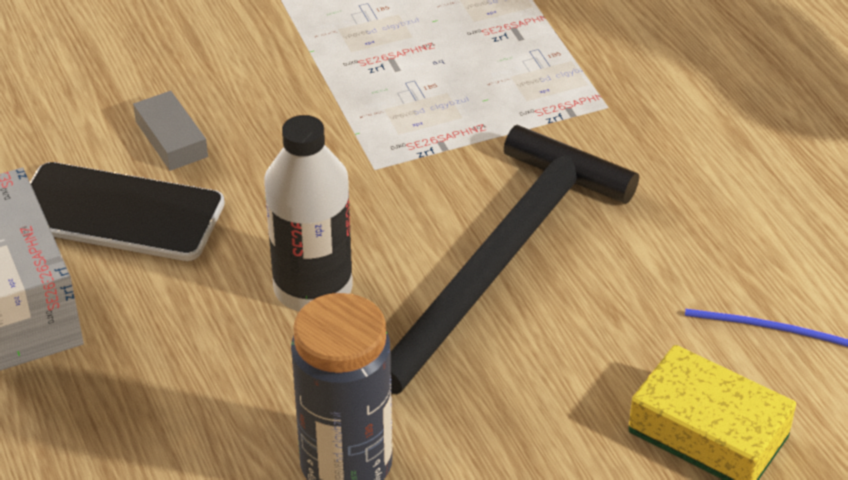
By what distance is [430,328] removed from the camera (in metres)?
1.357

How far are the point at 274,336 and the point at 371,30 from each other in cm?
36.9

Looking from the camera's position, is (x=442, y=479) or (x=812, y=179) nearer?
(x=442, y=479)

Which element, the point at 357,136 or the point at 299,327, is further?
the point at 357,136

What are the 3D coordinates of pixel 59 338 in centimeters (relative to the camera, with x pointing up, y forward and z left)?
(-7.2, 136.5, 26.7)

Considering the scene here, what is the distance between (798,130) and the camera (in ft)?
5.078

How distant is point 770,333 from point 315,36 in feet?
1.637

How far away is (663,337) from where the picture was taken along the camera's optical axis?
1.384 meters

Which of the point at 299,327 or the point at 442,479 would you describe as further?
the point at 442,479

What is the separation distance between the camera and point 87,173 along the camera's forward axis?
4.922ft

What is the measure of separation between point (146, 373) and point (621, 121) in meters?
0.461

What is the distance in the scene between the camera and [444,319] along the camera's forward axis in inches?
53.78

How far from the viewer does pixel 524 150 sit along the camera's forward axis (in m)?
1.502

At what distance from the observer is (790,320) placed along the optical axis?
1.396 metres

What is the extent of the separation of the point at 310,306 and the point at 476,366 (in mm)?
197

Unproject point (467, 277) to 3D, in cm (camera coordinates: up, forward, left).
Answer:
(-2.8, 139.3, -3.3)

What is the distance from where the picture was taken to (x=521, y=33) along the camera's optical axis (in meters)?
1.639

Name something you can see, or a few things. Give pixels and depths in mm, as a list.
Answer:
- sponge (711, 416): 1281 mm
- bottle (308, 216): 1331 mm
